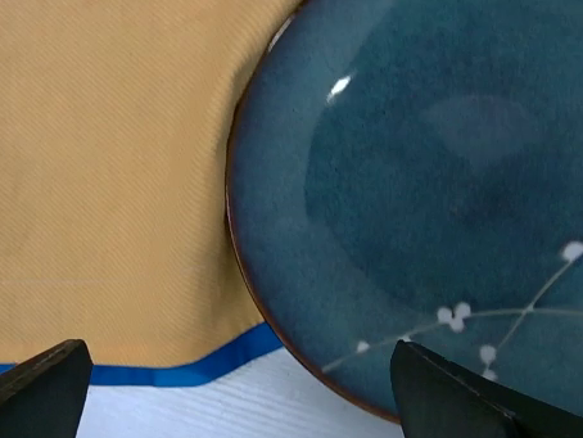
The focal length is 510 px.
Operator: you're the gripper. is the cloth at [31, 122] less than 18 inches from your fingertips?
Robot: yes
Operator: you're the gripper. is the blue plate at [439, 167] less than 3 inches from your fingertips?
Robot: no
